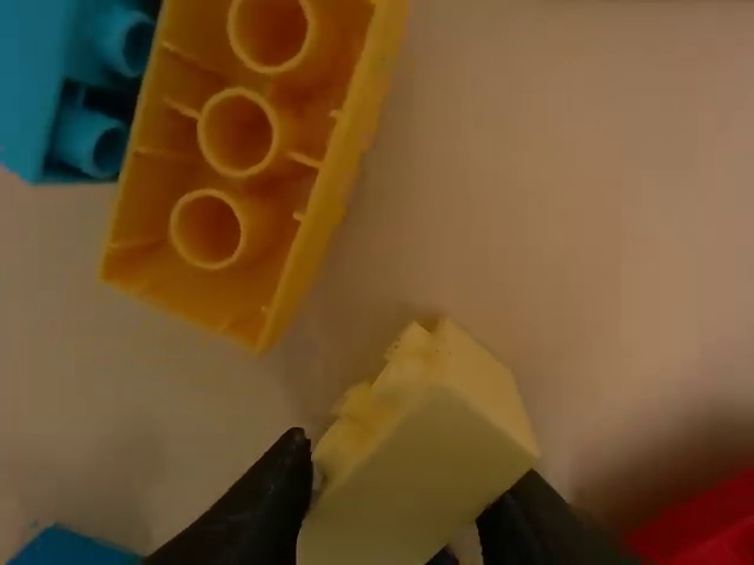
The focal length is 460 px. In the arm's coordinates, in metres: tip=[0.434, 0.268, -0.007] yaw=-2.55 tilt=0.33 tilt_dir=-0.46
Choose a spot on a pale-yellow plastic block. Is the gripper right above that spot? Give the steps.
Pale-yellow plastic block: pixel (430, 441)
Going straight down, the gripper lands at: (389, 453)
Error right in the image ≈ 0.011 m
Error up in the image ≈ 0.017 m
Image right, in the arm's axes = (cos(yaw), sin(yaw)) = (cos(-2.55), sin(-2.55)) = (-0.830, -0.558)
Image up, in the arm's axes = (-sin(yaw), cos(yaw)) = (0.558, -0.830)
Move = error right × image right + error up × image up = 0.011 × (-0.830, -0.558) + 0.017 × (0.558, -0.830) = (0.000, -0.020) m
New position = tip + move = (0.434, 0.268) + (0.000, -0.020) = (0.434, 0.248) m
Distance to move = √(0.000² + (-0.020)²) = 0.02000 m
Lined up (within 0.02 m)? 0.02000 ≥ 0.02, so no
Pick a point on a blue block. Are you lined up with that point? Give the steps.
Blue block: pixel (88, 118)
Going straight down, the gripper lands at: (389, 453)
Error right in the image ≈ -0.043 m
Error up in the image ≈ 0.064 m
Image right, in the arm's axes = (cos(yaw), sin(yaw)) = (cos(-2.55), sin(-2.55)) = (-0.830, -0.558)
Image up, in the arm's axes = (-sin(yaw), cos(yaw)) = (0.558, -0.830)
Move = error right × image right + error up × image up = -0.043 × (-0.830, -0.558) + 0.064 × (0.558, -0.830) = (0.071, -0.029) m
New position = tip + move = (0.434, 0.268) + (0.071, -0.029) = (0.505, 0.239) m
Distance to move = √(0.071² + (-0.029)²) = 0.077 m
Lined up (within 0.02 m)? 0.077 ≥ 0.02, so no
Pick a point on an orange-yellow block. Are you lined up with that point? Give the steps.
Orange-yellow block: pixel (178, 241)
Going straight down, the gripper lands at: (389, 453)
Error right in the image ≈ -0.033 m
Error up in the image ≈ 0.045 m
Image right, in the arm's axes = (cos(yaw), sin(yaw)) = (cos(-2.55), sin(-2.55)) = (-0.830, -0.558)
Image up, in the arm's axes = (-sin(yaw), cos(yaw)) = (0.558, -0.830)
Move = error right × image right + error up × image up = -0.033 × (-0.830, -0.558) + 0.045 × (0.558, -0.830) = (0.053, -0.019) m
New position = tip + move = (0.434, 0.268) + (0.053, -0.019) = (0.487, 0.249) m
Distance to move = √(0.053² + (-0.019)²) = 0.056 m
Lined up (within 0.02 m)? 0.056 ≥ 0.02, so no
